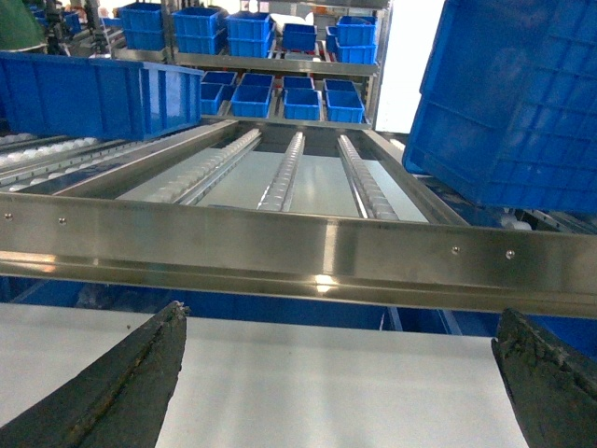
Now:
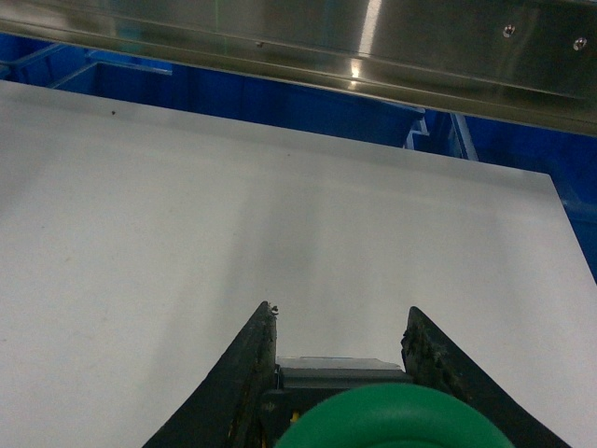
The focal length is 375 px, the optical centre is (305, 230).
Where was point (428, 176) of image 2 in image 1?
[415, 357]
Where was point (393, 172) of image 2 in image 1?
[382, 357]
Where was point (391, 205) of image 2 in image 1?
[387, 395]
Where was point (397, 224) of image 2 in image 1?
[396, 415]
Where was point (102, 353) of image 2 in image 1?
out of view
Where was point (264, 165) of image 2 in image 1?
[266, 367]
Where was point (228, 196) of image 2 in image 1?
[236, 407]
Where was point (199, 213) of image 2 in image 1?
[210, 430]
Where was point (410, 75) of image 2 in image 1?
[384, 284]
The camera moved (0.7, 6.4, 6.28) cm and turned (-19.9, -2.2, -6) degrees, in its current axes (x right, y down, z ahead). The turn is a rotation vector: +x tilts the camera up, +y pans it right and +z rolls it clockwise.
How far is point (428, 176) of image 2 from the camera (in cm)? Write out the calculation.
Match in image 1: (415, 357)
Lens distortion: small
With the camera's turn undone = (415, 357) rotated by (19.9, 2.2, 6) degrees = (417, 234)
Parallax in y = 234 − 176 = 58 px
Pixels from centre = 234 − 230 = 4 px
Depth = (focal length × move down − pixels from centre × move ahead) ÷ parallax = (375 × 6.4 − 4 × 6.28) ÷ 58 = (2400 − 25.12) ÷ 58 = 2374.88 ÷ 58 = 40.9 cm
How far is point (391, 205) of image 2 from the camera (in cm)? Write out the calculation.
Match in image 1: (387, 395)
Lens distortion: small
With the camera's turn undone = (387, 395) rotated by (19.9, 2.2, 6) degrees = (385, 264)
Parallax in y = 264 − 205 = 59 px
Pixels from centre = 264 − 230 = 34 px
Depth = (focal length × move down − pixels from centre × move ahead) ÷ parallax = (375 × 6.4 − 34 × 6.28) ÷ 59 = (2400 − 213.52) ÷ 59 = 2186.48 ÷ 59 = 37.1 cm
